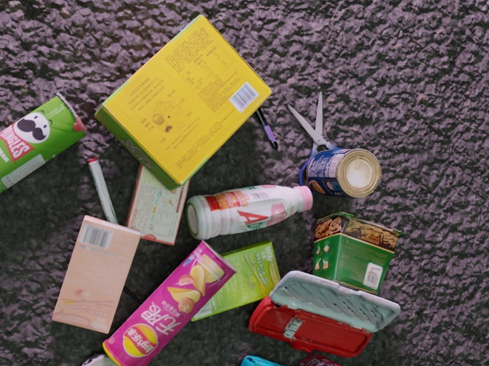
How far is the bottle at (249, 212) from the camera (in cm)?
103.1
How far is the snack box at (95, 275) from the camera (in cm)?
95.9
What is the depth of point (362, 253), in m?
0.998
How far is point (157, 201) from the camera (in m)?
0.986
